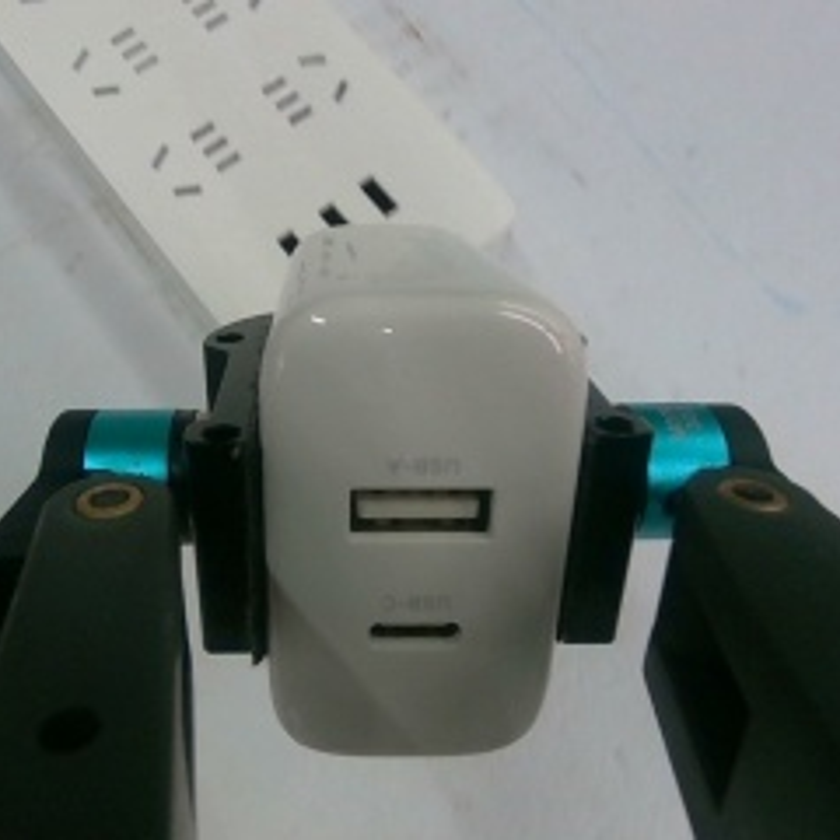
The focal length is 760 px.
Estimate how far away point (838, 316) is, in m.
0.232
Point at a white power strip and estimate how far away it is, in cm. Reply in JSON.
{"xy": [257, 138], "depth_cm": 21.5}
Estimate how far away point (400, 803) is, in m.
0.197
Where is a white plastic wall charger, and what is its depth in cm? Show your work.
Location: (425, 376)
Opposite edges: (264, 490), (572, 490)
Size in pixels = 572 - 264 = 308 px
Physical size ≈ 3.4 cm
Depth = focal length · physical size / size in pixels = 760 · 3.4 / 308 = 8.4 cm
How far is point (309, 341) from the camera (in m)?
0.079
